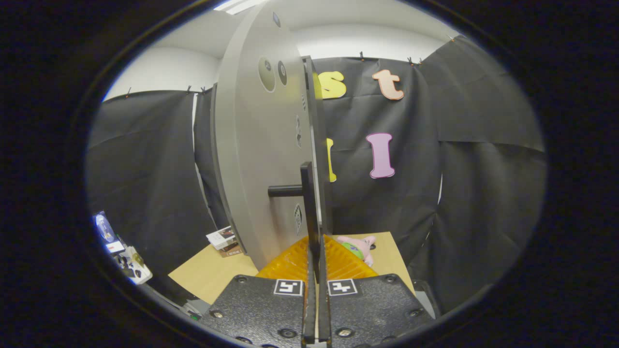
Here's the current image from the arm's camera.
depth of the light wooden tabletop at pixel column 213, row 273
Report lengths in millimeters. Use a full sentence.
From the lens, the light wooden tabletop at pixel column 213, row 273 is about 553 mm away.
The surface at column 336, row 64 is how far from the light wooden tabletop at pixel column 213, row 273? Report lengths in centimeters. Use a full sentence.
The distance separating the light wooden tabletop at pixel column 213, row 273 and the surface at column 336, row 64 is roughly 168.4 cm.
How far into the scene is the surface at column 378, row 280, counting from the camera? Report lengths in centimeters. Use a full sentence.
The surface at column 378, row 280 sits 6.3 cm from the camera.
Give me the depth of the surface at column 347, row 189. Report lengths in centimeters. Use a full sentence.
The camera sees the surface at column 347, row 189 at a depth of 102.3 cm.
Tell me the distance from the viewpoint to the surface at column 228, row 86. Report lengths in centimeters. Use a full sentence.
From the viewpoint of this photo, the surface at column 228, row 86 is 7.4 cm away.
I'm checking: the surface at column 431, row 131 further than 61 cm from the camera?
Yes.
